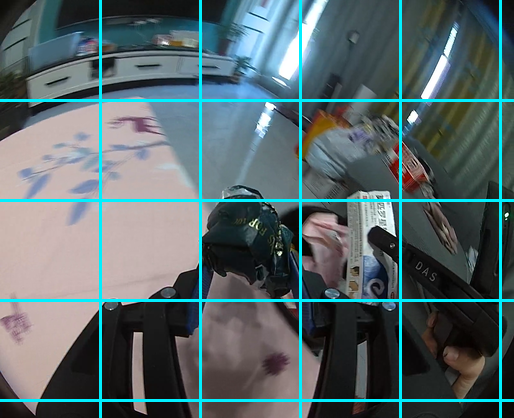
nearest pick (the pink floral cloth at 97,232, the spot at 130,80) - the pink floral cloth at 97,232
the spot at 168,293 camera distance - 72 mm
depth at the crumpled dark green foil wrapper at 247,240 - 94 mm
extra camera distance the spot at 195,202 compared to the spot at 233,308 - 69 mm
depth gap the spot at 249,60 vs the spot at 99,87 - 932 mm
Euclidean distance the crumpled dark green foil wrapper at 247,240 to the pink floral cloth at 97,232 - 182 mm
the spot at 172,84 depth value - 1537 mm
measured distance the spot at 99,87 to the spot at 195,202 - 1771 mm
